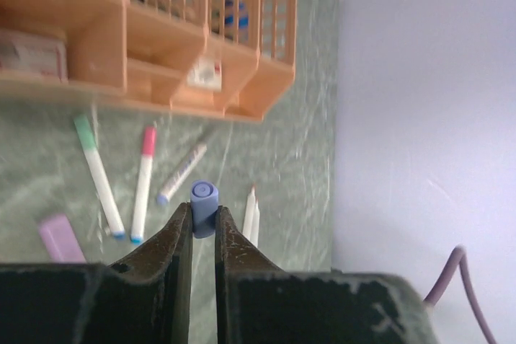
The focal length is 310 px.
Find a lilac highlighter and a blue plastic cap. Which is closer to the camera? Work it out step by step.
Lilac highlighter: pixel (55, 231), depth: about 25.2 cm
Blue plastic cap: pixel (204, 191), depth: about 13.3 cm
Depths: 13.3 < 25.2
Answer: blue plastic cap
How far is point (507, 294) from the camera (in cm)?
60.0
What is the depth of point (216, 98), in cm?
36.3
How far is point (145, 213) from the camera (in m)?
0.329
